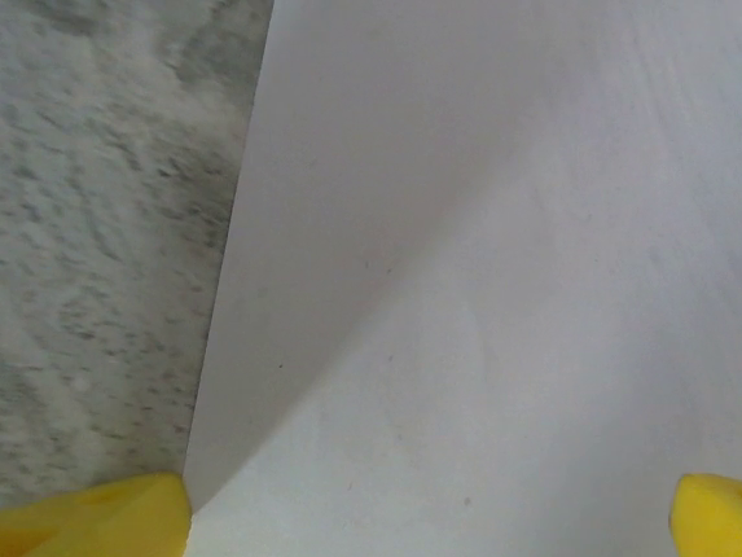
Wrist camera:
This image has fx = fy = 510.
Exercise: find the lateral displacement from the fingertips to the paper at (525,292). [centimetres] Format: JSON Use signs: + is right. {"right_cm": 2.3}
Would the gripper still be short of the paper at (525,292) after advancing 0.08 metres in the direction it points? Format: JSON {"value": false}
